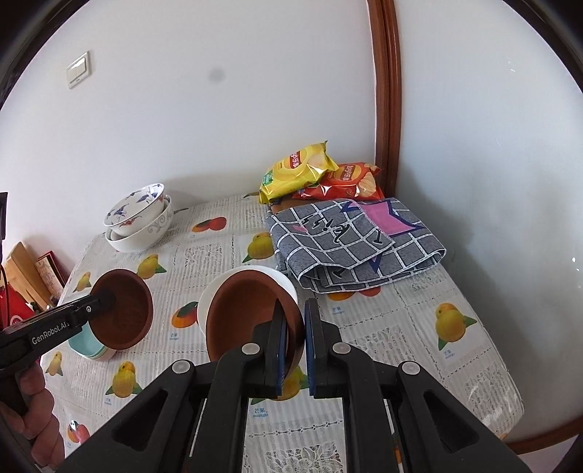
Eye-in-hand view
The distance between the camera and the spot at (351, 333) comes out to 273 mm.
The distance between the camera and the spot at (237, 96) comes out to 441 mm.
The distance between the camera and the spot at (439, 143) comes out to 390 mm.
The distance between the camera and the spot at (261, 196) comes out to 486 mm.
The distance between the camera and the spot at (223, 117) comes out to 465 mm.
The distance between the camera and the spot at (443, 132) comes out to 365 mm.
Measured from the camera, the spot at (447, 264) is 463 mm away.
